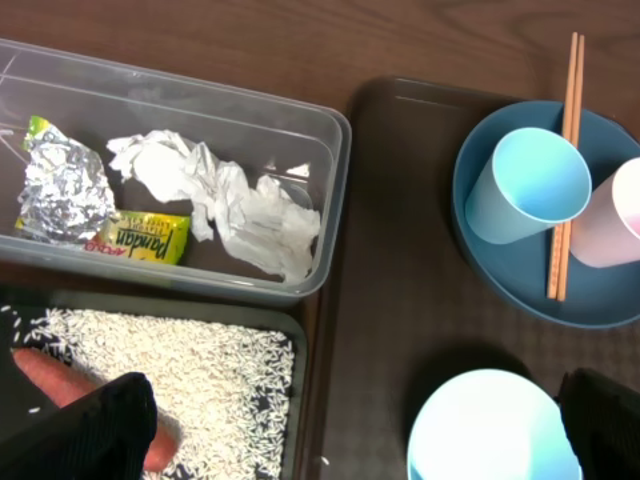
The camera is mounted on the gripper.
The photo places the spot at (150, 24) at a depth of 43.0 cm.
The photo places the spot at (523, 167) at a depth of 33.9 cm.
The photo places the spot at (10, 332) at a depth of 32.8 cm.
The photo places the spot at (160, 96) at a depth of 30.9 cm.
